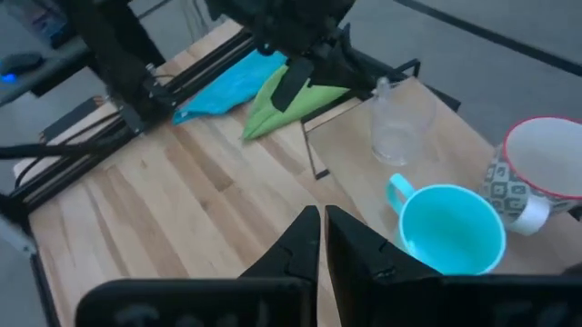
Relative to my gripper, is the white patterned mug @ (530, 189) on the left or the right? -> Right
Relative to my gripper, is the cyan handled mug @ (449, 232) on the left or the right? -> Right
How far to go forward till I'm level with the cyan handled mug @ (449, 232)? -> Roughly 16.9 cm
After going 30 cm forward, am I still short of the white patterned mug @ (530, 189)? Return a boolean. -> False
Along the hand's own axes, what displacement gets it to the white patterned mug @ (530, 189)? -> 19.6 cm right, 5.3 cm down, 13.6 cm forward
